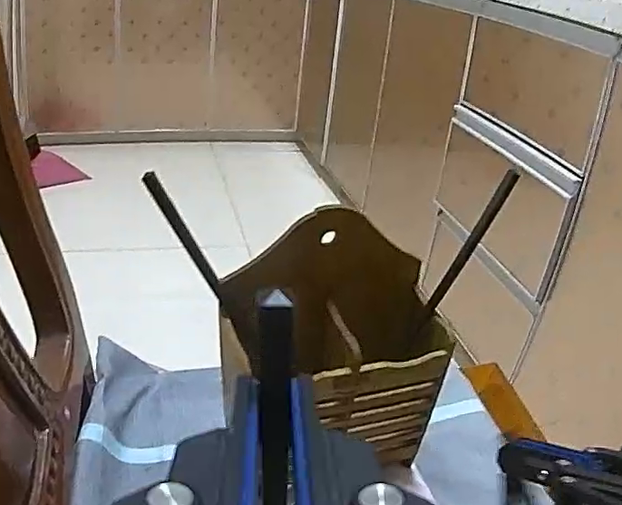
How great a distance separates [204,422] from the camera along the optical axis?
44.7 centimetres

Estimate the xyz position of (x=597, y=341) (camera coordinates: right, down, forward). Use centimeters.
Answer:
(45.2, 13.8, 79.0)

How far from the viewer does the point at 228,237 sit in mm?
1605

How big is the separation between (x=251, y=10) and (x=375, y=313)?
192.3 cm

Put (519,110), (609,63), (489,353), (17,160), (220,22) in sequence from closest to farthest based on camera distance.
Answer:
(17,160) → (609,63) → (519,110) → (489,353) → (220,22)

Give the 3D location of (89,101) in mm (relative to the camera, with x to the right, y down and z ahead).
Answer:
(-872, -604, 2037)

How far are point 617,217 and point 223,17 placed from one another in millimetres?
1718

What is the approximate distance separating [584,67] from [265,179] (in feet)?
4.513

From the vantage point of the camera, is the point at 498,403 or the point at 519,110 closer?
the point at 498,403

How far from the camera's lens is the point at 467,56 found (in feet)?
3.555

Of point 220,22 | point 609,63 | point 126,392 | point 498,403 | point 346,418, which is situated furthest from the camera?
point 220,22

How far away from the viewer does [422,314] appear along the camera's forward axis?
0.377m

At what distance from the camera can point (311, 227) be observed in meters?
0.348

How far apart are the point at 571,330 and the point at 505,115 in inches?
16.23

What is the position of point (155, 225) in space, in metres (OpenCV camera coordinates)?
(-0.459, -0.081, 1.609)

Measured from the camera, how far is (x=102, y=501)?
0.347 m

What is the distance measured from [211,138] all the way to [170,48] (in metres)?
0.419

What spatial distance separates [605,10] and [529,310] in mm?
530

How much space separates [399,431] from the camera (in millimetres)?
391

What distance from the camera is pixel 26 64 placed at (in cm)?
188.0

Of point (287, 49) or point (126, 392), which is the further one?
point (287, 49)

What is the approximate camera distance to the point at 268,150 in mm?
2252

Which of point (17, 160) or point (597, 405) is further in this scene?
point (597, 405)
